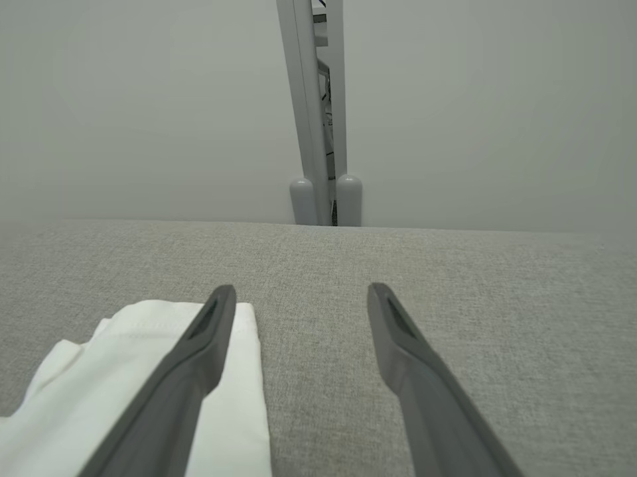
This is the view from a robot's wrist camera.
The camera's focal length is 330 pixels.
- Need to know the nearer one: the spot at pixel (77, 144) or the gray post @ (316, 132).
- the gray post @ (316, 132)
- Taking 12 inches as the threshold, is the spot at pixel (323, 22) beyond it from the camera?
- yes
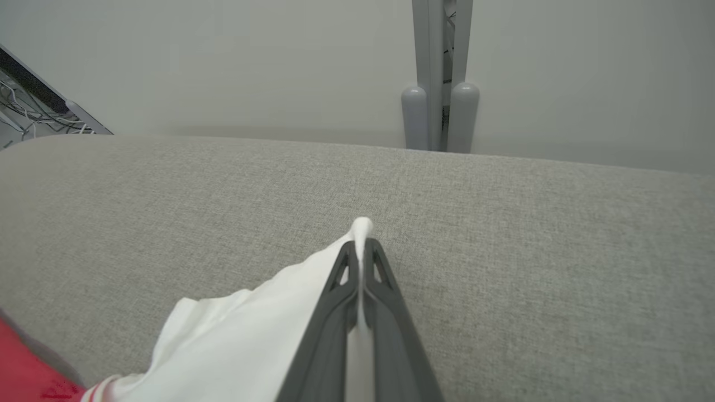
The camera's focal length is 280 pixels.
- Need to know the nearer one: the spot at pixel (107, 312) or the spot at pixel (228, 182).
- the spot at pixel (107, 312)
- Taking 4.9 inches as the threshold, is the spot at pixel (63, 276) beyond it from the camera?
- yes
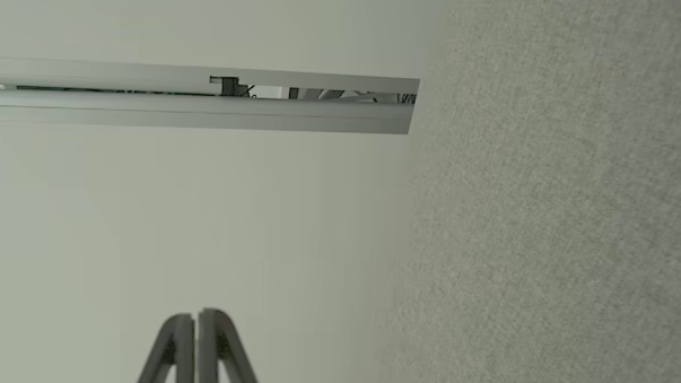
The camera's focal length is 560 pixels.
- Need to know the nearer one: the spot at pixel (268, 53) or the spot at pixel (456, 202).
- the spot at pixel (456, 202)
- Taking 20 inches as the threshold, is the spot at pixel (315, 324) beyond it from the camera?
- yes
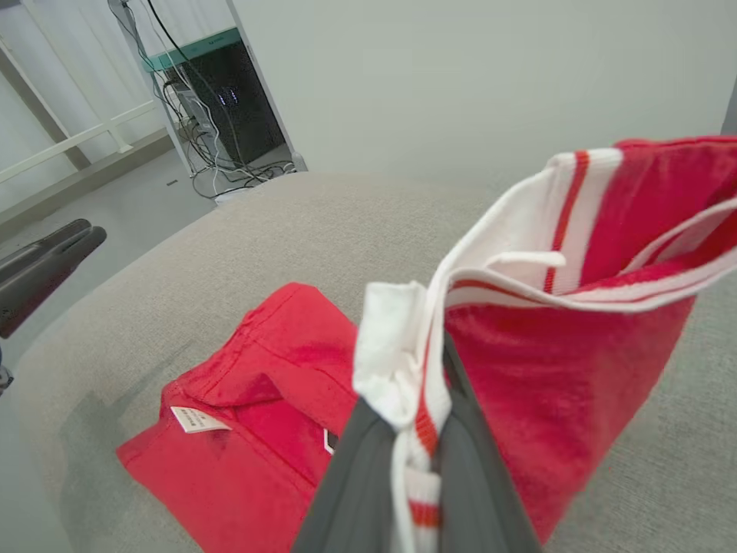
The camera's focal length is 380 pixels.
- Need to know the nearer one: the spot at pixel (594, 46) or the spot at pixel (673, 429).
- the spot at pixel (673, 429)
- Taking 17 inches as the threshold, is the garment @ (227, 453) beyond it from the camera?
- no
